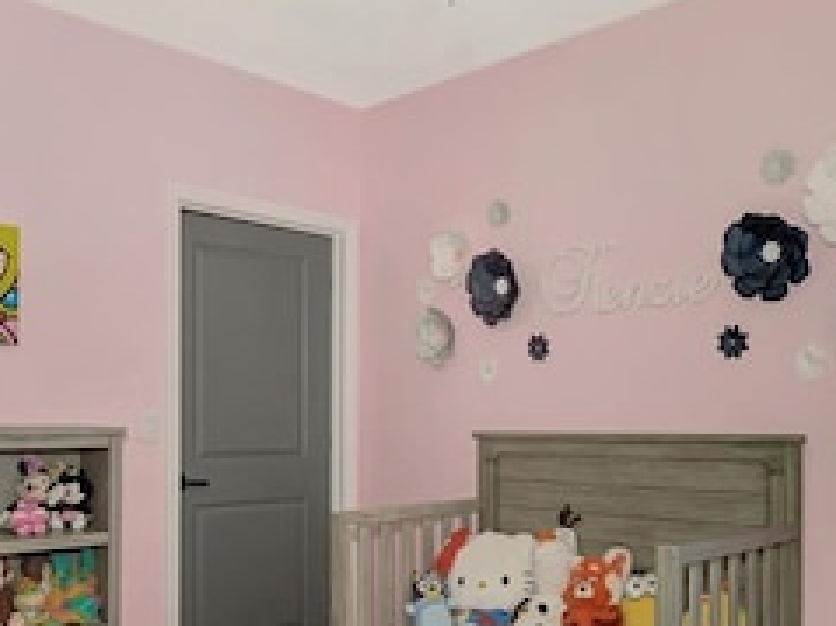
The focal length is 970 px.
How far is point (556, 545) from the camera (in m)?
3.396
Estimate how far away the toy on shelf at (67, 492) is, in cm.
336.5
